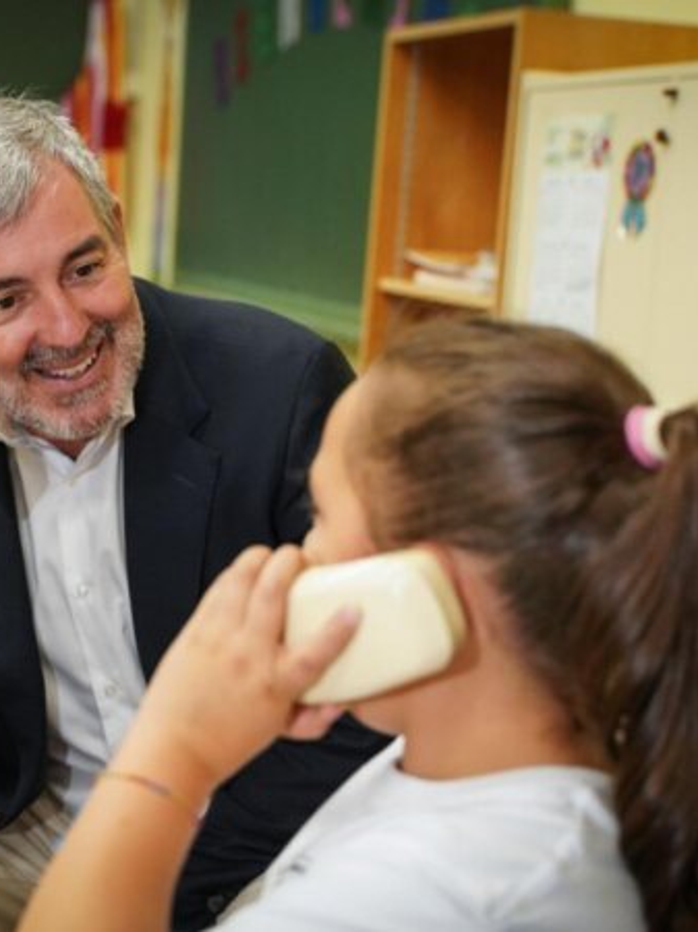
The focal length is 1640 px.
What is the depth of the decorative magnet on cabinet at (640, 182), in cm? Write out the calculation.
Opposite edges: (644, 140), (628, 235)
Actual span ≈ 17.2 cm
Apparent span = √((644 - 628)² + (235 - 140)²) = 96 px
Distance = focal length × actual span / apparent span = 1640 × 17.2 / 96 = 293.8 cm
